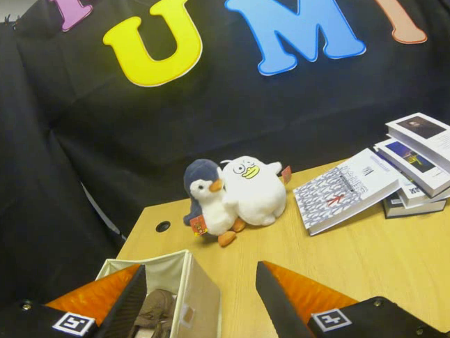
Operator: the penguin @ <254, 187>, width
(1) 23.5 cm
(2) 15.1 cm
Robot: 2
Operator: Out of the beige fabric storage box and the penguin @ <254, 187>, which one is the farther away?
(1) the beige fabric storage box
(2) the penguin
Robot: 2
